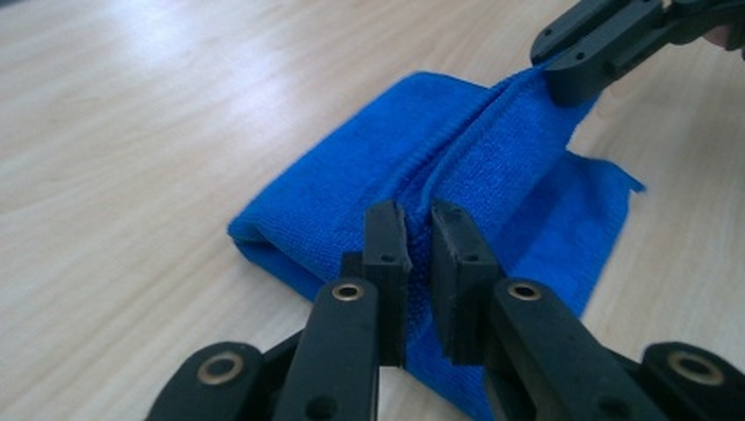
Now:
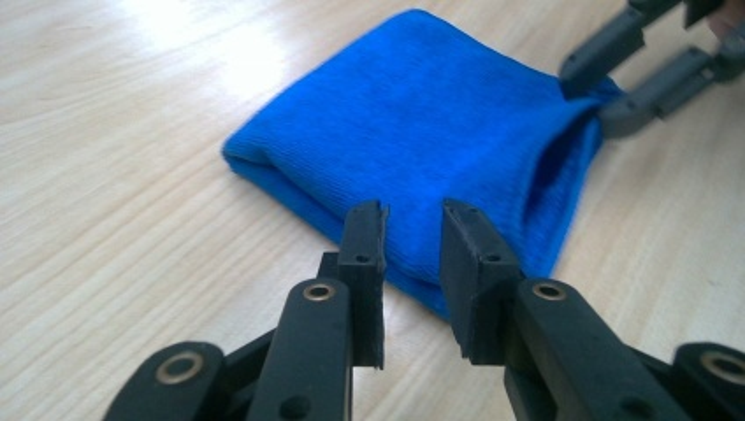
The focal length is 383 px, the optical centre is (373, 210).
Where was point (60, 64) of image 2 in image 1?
[70, 139]
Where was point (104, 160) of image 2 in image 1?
[115, 248]
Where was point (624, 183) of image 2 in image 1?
[650, 259]
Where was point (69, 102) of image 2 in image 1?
[79, 183]
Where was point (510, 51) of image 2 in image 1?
hidden
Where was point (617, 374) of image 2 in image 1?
on the gripper
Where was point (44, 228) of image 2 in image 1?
[54, 330]
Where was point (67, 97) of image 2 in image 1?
[77, 177]
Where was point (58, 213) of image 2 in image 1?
[69, 311]
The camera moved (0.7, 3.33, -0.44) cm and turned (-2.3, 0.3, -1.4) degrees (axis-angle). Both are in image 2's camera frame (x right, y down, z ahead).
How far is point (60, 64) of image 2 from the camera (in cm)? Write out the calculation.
Match in image 1: (70, 139)
Lens distortion: small
With the camera's turn undone = (70, 139) rotated by (2.3, -0.3, 1.4) degrees = (66, 115)
Parallax in y = 115 - 64 = 51 px
Pixels from centre = 115 - 210 = -95 px
Depth = (focal length * move down - pixels from centre * move ahead) / parallax = (383 * 3.33 - (-95) * (-0.44)) / 51 = (1275.39 - 41.8) / 51 = 1233.59 / 51 = 24.2 cm
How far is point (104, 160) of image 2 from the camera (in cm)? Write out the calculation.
Match in image 1: (115, 248)
Lens distortion: small
With the camera's turn undone = (115, 248) rotated by (2.3, -0.3, 1.4) degrees = (112, 226)
Parallax in y = 226 - 160 = 66 px
Pixels from centre = 226 - 210 = 16 px
Depth = (focal length * move down - pixels from centre * move ahead) / parallax = (383 * 3.33 - 16 * (-0.44)) / 66 = (1275.39 - (-7.04)) / 66 = 1282.43 / 66 = 19.4 cm
